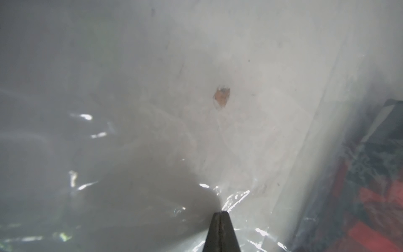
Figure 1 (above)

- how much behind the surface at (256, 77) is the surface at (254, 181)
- Roughly 3.6 centimeters
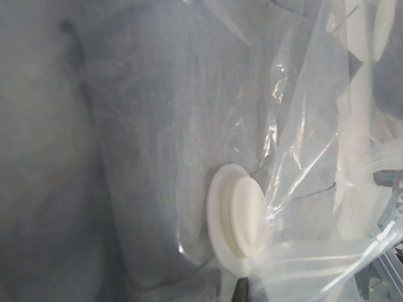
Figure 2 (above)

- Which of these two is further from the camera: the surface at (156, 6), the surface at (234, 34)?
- The surface at (234, 34)
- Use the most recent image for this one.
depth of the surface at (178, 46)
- Roughly 7.0 centimeters
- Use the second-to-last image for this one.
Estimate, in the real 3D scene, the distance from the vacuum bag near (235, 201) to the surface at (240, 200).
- Roughly 0.5 centimeters
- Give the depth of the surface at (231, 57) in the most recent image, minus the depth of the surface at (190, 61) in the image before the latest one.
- 3.3 centimeters
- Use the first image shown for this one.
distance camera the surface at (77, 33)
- Roughly 4.5 centimeters
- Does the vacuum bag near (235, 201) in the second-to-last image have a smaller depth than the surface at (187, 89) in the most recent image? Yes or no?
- No
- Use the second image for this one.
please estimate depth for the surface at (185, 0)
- Roughly 7.1 centimeters
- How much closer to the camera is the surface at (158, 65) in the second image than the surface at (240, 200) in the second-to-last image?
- 4.4 centimeters
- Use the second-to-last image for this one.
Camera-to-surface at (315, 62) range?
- Roughly 8.6 centimeters
